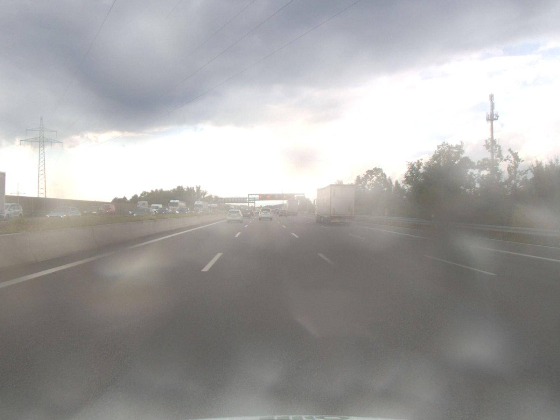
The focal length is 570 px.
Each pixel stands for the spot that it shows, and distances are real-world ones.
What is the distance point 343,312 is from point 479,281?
204 inches

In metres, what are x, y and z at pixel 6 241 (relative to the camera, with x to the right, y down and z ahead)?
(-6.84, 0.76, 14.10)

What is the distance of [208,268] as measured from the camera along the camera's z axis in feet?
47.7

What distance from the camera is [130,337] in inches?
261

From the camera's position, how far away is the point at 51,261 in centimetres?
1605

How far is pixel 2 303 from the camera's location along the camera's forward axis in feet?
29.5

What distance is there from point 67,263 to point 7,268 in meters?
2.13

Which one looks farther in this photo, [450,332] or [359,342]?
[450,332]

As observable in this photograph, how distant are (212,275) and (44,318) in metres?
5.51

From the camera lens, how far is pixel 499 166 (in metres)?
69.8

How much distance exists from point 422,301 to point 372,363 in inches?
158

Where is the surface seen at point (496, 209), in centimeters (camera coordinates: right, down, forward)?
(1833, -6, 4810)

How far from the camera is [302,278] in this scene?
1252 centimetres

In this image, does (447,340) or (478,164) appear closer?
(447,340)

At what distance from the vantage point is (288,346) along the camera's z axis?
654 centimetres

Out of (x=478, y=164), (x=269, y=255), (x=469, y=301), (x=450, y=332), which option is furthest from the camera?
(x=478, y=164)

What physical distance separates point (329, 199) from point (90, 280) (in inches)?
1773

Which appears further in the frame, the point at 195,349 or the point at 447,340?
the point at 447,340

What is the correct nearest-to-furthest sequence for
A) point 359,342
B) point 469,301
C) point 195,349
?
point 195,349, point 359,342, point 469,301

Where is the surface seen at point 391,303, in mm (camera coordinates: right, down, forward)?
(1847, 1474, 9409)

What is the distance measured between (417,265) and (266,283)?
19.7 ft

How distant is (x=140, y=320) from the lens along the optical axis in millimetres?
7724

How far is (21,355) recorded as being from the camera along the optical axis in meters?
5.81
